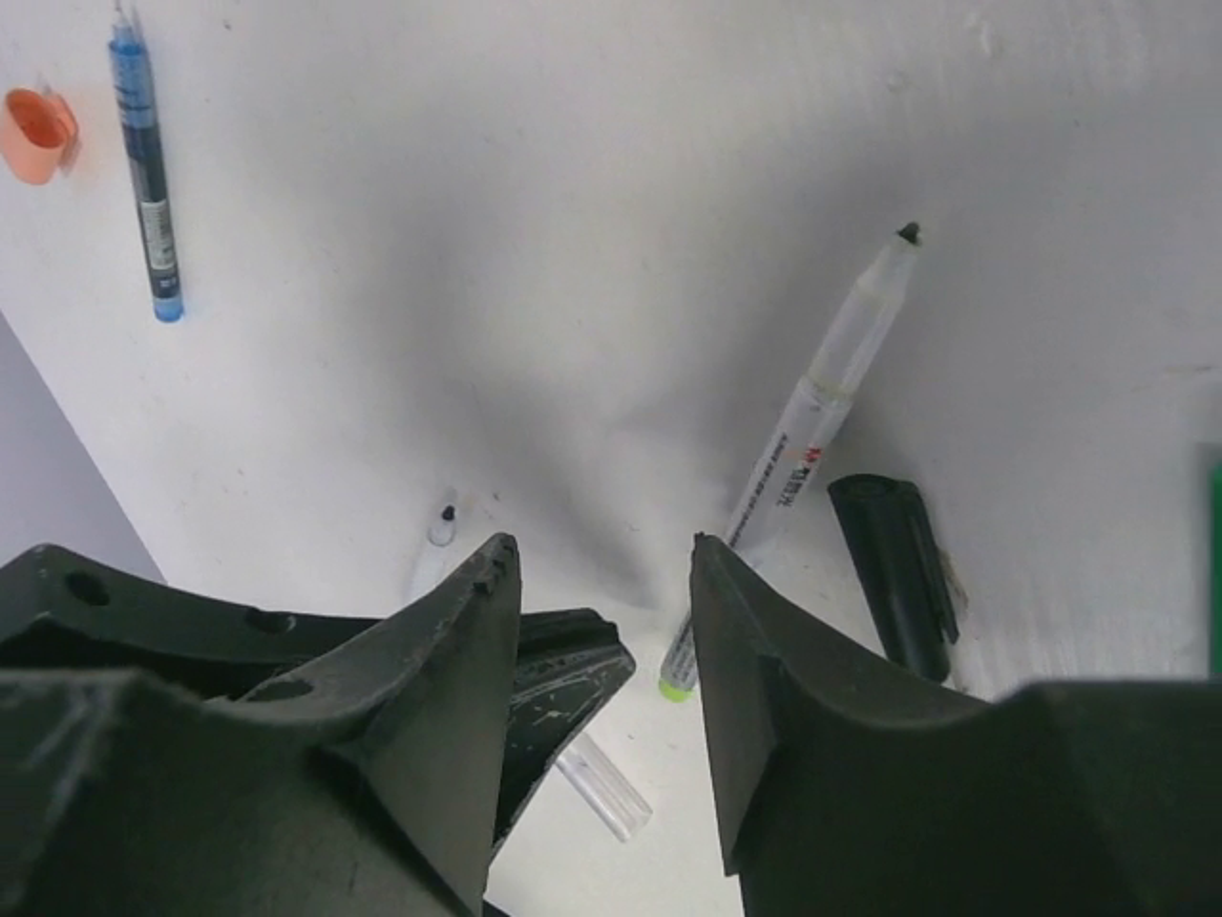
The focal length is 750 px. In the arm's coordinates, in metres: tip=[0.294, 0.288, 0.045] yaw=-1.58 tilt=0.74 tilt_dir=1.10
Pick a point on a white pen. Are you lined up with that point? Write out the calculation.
White pen: pixel (821, 402)
Where the gripper would land, going straight down: (683, 491)
Gap right in the image ≈ 0.029 m
Gap up in the image ≈ 0.032 m
Image right, in the arm's axes = (cos(yaw), sin(yaw)) = (cos(-1.58), sin(-1.58)) = (-0.009, -1.000)
Image up, in the arm's axes = (-sin(yaw), cos(yaw)) = (1.000, -0.009)
Move = gap right · image right + gap up · image up = 0.029 · (-0.009, -1.000) + 0.032 · (1.000, -0.009) = (0.032, -0.029) m
Target = tip + move = (0.294, 0.288) + (0.032, -0.029) = (0.326, 0.259) m
Distance to move = √(0.032² + (-0.029)²) = 0.043 m
Lined up (within 0.02 m)? 0.043 ≥ 0.02, so no
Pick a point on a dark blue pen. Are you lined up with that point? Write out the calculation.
Dark blue pen: pixel (128, 56)
Where the gripper would land, going straight down: (683, 491)
Gap right in the image ≈ -0.204 m
Gap up in the image ≈ 0.077 m
Image right, in the arm's axes = (cos(yaw), sin(yaw)) = (cos(-1.58), sin(-1.58)) = (-0.009, -1.000)
Image up, in the arm's axes = (-sin(yaw), cos(yaw)) = (1.000, -0.009)
Move = gap right · image right + gap up · image up = -0.204 · (-0.009, -1.000) + 0.077 · (1.000, -0.009) = (0.079, 0.203) m
Target = tip + move = (0.294, 0.288) + (0.079, 0.203) = (0.373, 0.491) m
Distance to move = √(0.079² + 0.203²) = 0.218 m
Lined up (within 0.02 m)? 0.218 ≥ 0.02, so no
